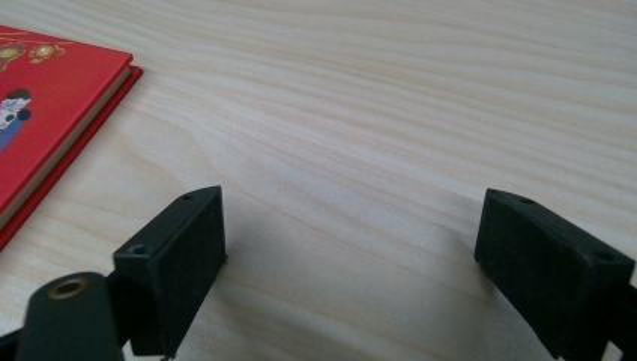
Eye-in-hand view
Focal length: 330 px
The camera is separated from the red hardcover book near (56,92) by 12.0cm.
